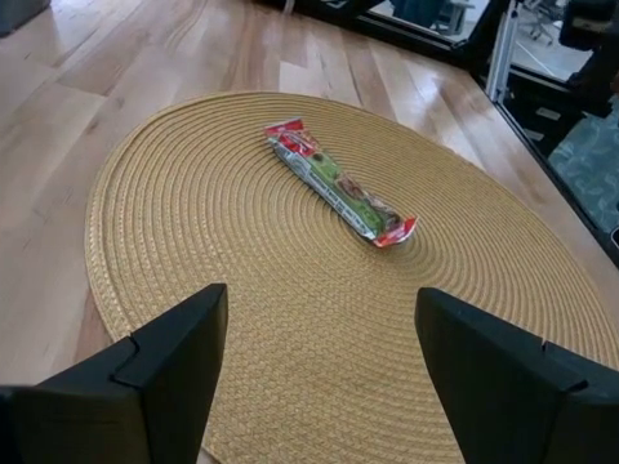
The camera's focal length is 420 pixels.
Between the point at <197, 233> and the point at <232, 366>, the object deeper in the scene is the point at <197, 233>.
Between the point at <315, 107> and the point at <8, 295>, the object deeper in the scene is the point at <315, 107>.
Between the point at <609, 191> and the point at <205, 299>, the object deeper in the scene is the point at <609, 191>.
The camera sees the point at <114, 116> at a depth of 0.296 metres.
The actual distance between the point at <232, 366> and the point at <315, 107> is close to 0.282 metres.
